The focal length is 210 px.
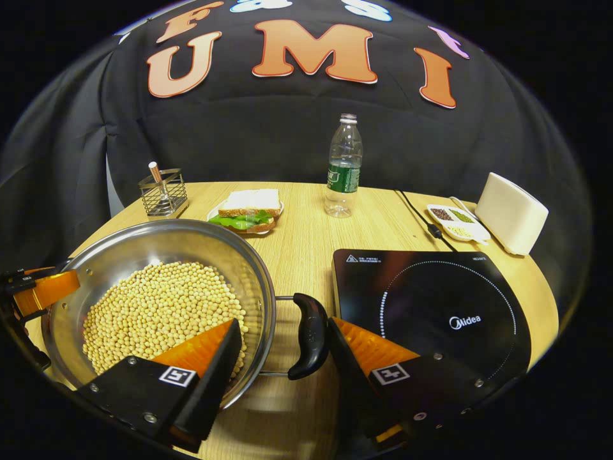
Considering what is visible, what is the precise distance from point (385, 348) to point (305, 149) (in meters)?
0.570

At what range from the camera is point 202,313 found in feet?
0.548

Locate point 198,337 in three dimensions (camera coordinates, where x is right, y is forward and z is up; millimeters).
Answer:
(-64, 96, -76)

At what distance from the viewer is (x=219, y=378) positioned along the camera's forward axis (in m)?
0.069

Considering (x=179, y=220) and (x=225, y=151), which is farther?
(x=225, y=151)

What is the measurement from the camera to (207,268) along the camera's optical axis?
216 mm

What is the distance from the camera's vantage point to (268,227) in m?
0.316

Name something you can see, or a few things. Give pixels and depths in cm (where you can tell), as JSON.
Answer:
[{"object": "pot", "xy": [159, 246], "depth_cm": 21.3}, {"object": "black induction cooktop", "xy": [433, 306], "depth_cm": 15.8}, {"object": "small seasoning dish", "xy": [456, 220], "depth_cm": 39.1}, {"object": "water bottle", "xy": [343, 167]}, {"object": "plate", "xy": [282, 208]}, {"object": "wire utensil holder", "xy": [163, 191]}]

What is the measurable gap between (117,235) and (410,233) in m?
0.485

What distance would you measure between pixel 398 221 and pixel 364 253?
223 mm

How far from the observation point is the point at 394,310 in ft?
0.523

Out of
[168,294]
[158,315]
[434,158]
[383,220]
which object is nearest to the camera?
[158,315]

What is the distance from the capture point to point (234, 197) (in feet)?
1.178

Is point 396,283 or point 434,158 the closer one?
point 396,283

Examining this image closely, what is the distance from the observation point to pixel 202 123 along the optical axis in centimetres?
46.7

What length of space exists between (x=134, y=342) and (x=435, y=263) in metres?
0.351

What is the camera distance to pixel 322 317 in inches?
5.00

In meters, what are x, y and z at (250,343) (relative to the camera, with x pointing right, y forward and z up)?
(-0.043, 0.140, -0.106)
